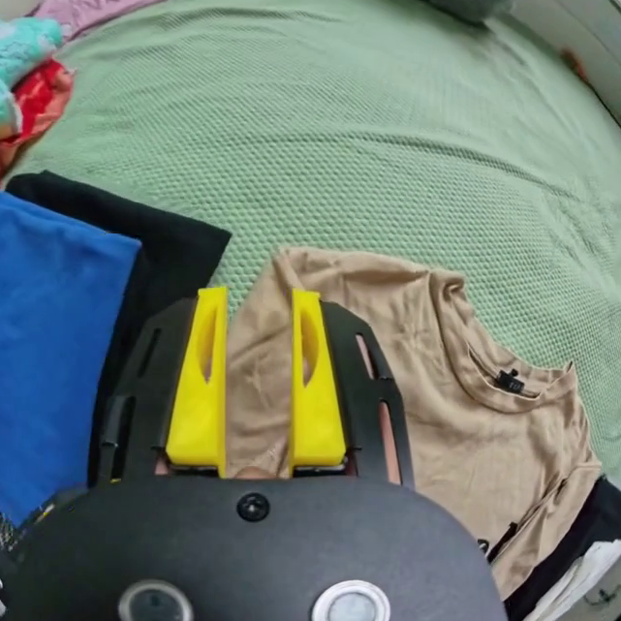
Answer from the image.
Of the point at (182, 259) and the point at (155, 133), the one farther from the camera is the point at (155, 133).
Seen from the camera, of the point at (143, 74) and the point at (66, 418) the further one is the point at (143, 74).
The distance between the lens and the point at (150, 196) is 23.5 cm.
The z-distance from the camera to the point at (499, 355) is 25.0 cm.
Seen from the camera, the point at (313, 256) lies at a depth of 23.3 cm.
